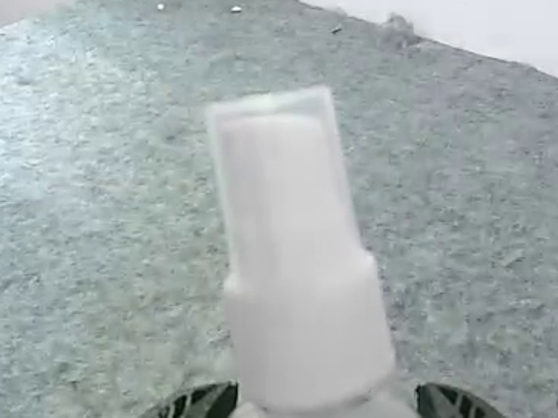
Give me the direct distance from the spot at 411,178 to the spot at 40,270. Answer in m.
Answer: I get 0.214 metres.
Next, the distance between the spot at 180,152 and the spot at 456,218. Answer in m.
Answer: Straight line: 0.184 metres.
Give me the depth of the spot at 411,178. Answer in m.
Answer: About 0.417 metres.
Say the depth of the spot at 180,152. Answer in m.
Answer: Depth: 0.458 metres.
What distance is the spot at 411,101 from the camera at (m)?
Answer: It's 0.496 metres away.
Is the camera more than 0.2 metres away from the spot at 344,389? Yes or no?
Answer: no
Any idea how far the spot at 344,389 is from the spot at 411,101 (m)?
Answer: roughly 0.407 metres
